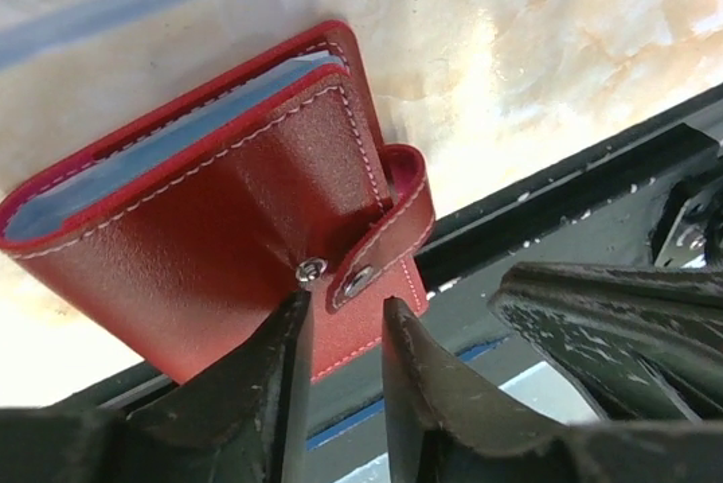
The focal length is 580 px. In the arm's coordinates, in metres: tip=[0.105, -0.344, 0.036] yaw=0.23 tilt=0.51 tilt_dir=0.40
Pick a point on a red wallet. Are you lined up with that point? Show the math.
Red wallet: pixel (288, 206)
Where the gripper would land: (342, 311)
Error right in the image ≈ -0.011 m
Error up in the image ≈ 0.037 m
Image right, in the arm's axes = (cos(yaw), sin(yaw)) = (cos(0.23), sin(0.23)) = (0.974, 0.228)
Image up, in the arm's axes = (-sin(yaw), cos(yaw)) = (-0.228, 0.974)
Move = error right × image right + error up × image up = -0.011 × (0.974, 0.228) + 0.037 × (-0.228, 0.974) = (-0.019, 0.034) m
Target = tip + move = (0.105, -0.344) + (-0.019, 0.034) = (0.086, -0.310) m
Distance to move = √((-0.019)² + 0.034²) = 0.039 m
Lined up (within 0.02 m)? 0.039 ≥ 0.02, so no
